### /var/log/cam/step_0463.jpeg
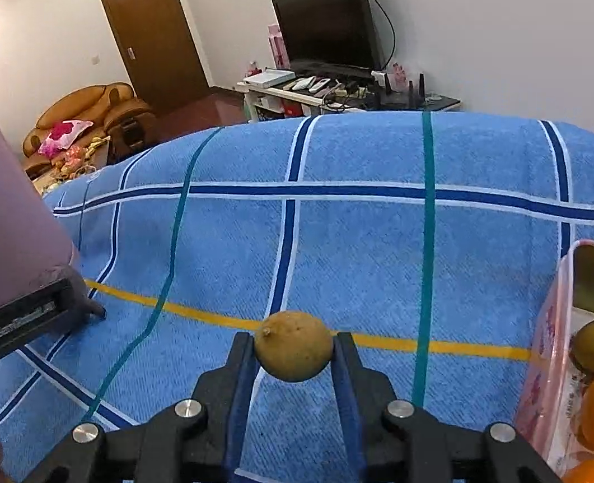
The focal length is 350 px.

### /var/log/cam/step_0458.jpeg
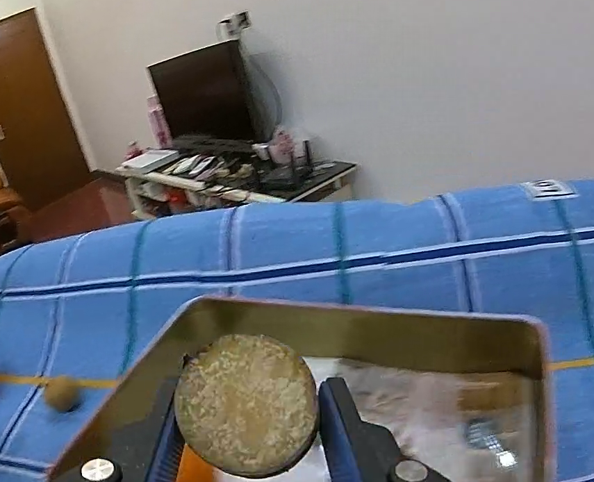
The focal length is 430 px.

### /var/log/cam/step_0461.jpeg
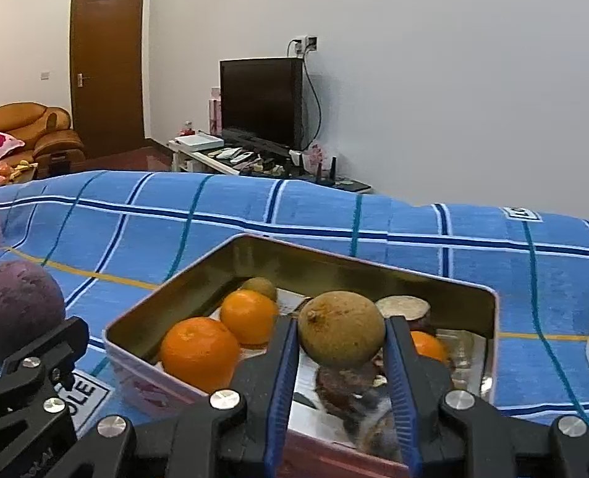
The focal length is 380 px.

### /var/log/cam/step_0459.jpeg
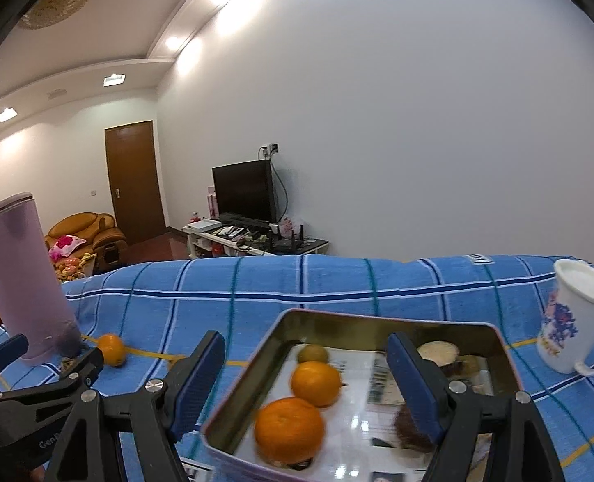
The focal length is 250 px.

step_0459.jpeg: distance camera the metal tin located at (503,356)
Approx. 14 cm
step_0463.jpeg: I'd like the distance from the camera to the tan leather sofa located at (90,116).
Approx. 290 cm
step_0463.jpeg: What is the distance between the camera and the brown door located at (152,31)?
Approx. 333 cm
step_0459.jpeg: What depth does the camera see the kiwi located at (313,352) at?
Approx. 20 cm
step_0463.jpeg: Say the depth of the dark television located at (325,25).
Approx. 149 cm
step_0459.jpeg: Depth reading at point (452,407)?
Approx. 6 cm
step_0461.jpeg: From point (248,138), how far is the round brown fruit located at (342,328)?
Approx. 208 cm
